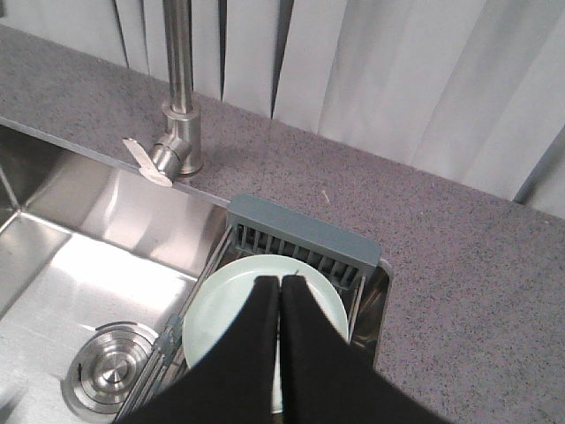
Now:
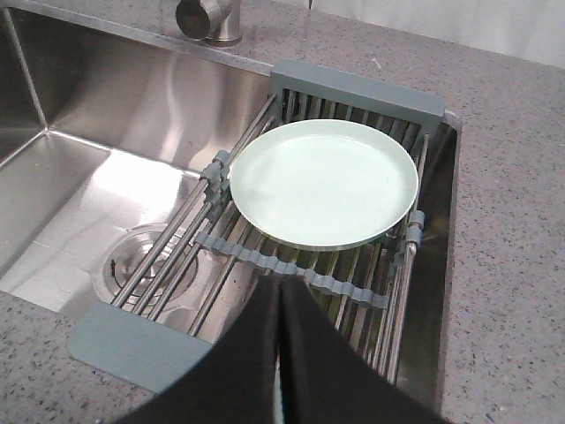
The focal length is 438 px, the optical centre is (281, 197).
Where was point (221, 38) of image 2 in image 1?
[183, 171]
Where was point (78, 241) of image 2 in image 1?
[47, 342]
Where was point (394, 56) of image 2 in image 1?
[343, 183]
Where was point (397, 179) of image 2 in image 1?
hidden
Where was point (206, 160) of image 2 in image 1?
[169, 255]
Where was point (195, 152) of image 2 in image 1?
[158, 246]
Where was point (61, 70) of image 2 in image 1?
[32, 170]
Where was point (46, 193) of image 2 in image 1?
[18, 286]
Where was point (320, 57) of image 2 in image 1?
[275, 187]
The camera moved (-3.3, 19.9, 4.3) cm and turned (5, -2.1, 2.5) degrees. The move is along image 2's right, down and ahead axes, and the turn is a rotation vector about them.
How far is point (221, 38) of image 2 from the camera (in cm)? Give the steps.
In image 1: (183, 171)
Lens distortion: small
With the camera's turn undone = (183, 171) rotated by (-5, 2.1, -2.5) degrees = (200, 213)
Disparity in y = 213 - 38 = 175 px
Pixels from centre = 213 - 197 = 16 px
Depth = (focal length · move down - pixels from centre · move ahead) / disparity = (438 · 19.9 - 16 · 4.3) / 175 = (8716.2 - 68.8) / 175 = 8647.4 / 175 = 49.4 cm
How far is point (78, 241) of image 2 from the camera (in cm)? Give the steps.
In image 1: (47, 342)
Lens distortion: small
With the camera's turn undone = (47, 342) rotated by (-5, 2.1, -2.5) degrees = (67, 393)
Disparity in y = 393 - 241 = 152 px
Pixels from centre = 393 - 197 = 196 px
Depth = (focal length · move down - pixels from centre · move ahead) / disparity = (438 · 19.9 - 196 · 4.3) / 152 = (8716.2 - 842.8) / 152 = 7873.4 / 152 = 51.8 cm
